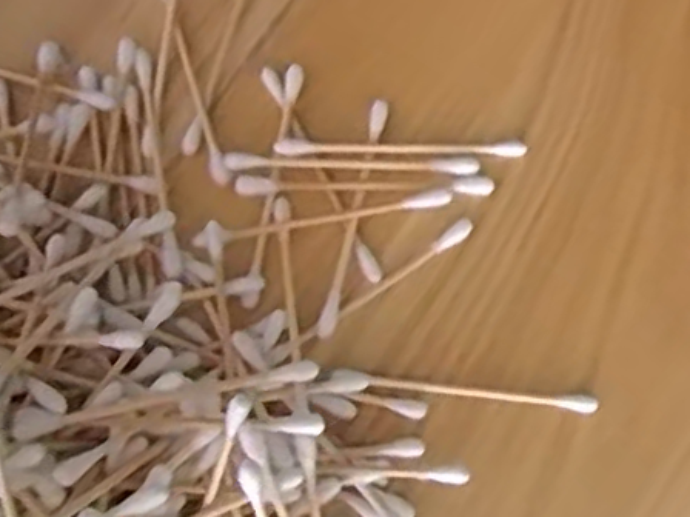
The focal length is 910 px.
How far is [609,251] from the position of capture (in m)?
0.26

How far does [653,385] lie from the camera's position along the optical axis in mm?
247

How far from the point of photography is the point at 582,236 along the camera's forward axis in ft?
0.85

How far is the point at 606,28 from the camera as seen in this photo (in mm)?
272

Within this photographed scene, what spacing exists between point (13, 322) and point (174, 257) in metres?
0.04

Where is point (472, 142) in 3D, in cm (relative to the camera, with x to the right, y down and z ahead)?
(3.7, -3.4, 26.6)

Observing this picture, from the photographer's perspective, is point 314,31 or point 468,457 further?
point 314,31

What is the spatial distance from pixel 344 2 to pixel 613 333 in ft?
0.41

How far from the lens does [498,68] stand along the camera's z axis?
0.27 m

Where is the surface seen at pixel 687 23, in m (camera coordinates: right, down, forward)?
(0.103, -0.071, 0.272)

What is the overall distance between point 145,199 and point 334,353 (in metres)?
0.07

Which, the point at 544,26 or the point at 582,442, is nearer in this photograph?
the point at 582,442

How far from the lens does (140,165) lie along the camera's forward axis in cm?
26.4

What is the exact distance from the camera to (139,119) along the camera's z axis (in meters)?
0.27

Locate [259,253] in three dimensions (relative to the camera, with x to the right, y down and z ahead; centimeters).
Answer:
(-2.4, -0.2, 25.8)

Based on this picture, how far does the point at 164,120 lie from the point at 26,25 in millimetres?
54

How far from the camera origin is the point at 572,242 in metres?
0.26

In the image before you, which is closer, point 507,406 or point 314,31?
point 507,406

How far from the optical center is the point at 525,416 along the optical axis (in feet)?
0.81

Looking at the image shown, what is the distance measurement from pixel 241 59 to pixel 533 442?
0.459ft

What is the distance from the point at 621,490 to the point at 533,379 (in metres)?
0.04
